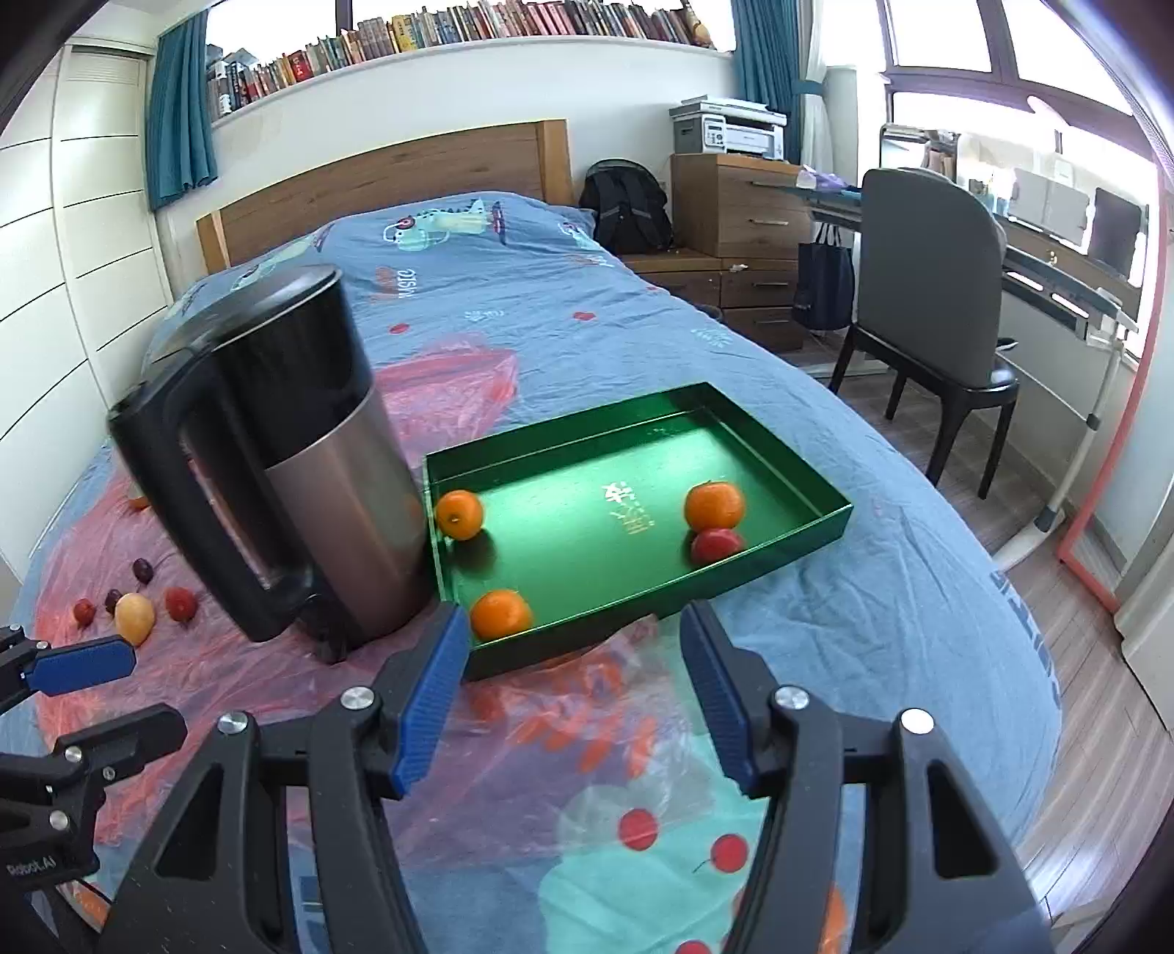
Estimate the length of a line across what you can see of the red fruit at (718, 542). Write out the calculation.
Physical size ≈ 3.5 cm
Edges: (690, 553), (740, 534)
Size in pixels = √((740 − 690)² + (553 − 534)²) = 53 px
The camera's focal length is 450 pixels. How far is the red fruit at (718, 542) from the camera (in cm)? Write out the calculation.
Depth = focal length × physical size ÷ size in pixels = 450 × 3.5 ÷ 53 = 29.7 cm
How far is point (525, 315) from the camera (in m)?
0.776
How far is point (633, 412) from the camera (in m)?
0.445
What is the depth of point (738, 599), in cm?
27.9
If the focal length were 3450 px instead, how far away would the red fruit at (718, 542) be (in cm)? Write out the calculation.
Depth = focal length × physical size ÷ size in pixels = 3450 × 3.5 ÷ 53 = 227.8 cm
